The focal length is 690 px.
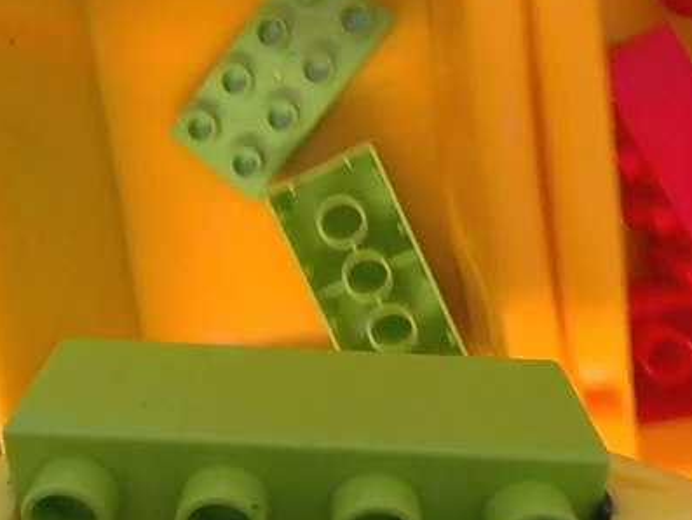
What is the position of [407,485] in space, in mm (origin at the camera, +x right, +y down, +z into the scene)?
(6, 23, 71)

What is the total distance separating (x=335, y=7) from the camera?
18.2 cm

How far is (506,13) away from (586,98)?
0.02 m

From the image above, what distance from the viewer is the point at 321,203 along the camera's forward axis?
0.599 ft

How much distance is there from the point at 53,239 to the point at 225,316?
0.202 ft

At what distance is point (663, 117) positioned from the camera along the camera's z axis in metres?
0.16

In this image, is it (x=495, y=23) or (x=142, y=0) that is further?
(x=142, y=0)

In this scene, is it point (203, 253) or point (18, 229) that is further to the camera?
point (203, 253)

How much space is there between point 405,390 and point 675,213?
0.12 m

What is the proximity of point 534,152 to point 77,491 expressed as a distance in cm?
9.3

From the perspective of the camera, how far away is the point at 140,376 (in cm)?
7.6

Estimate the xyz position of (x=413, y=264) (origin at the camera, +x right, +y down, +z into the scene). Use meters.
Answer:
(0.018, 0.001, 0.185)

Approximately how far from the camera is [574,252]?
126 mm

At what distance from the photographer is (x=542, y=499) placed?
0.229 feet

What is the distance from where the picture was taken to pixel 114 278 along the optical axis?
0.20 meters

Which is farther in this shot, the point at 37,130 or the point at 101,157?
the point at 101,157

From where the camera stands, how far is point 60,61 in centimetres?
17.7
